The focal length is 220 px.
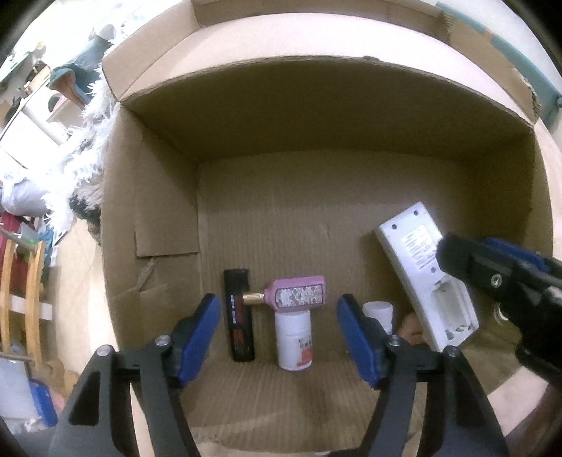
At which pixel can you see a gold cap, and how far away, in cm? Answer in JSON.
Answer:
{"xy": [254, 299], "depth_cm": 15.5}

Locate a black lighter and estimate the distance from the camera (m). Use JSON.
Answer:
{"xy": [239, 313], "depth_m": 0.159}

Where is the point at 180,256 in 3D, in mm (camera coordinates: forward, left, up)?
(145, 72, -20)

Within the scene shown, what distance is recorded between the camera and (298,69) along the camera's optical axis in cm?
7.6

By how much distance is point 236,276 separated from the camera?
0.16 meters

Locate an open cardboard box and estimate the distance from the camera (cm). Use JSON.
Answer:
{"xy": [267, 217], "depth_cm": 17.3}

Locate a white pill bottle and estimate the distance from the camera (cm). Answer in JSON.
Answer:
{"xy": [294, 343], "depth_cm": 14.1}

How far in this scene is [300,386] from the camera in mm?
123

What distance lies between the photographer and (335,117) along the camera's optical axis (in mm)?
119

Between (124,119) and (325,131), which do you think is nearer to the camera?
(124,119)

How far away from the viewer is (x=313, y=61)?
0.235 ft

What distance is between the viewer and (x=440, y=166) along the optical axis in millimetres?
163

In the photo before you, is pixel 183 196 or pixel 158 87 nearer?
pixel 158 87

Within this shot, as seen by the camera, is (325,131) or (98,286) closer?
(325,131)

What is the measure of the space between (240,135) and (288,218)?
7.3 cm

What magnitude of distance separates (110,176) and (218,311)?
0.297 feet

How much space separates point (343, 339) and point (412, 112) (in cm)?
17.4

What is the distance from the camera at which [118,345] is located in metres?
0.07

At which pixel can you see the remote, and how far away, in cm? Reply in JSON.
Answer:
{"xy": [424, 267], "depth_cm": 13.3}

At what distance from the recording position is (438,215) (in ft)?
0.53

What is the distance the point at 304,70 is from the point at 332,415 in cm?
17.9

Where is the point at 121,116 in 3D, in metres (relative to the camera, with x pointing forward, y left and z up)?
(0.079, 0.082, 0.059)
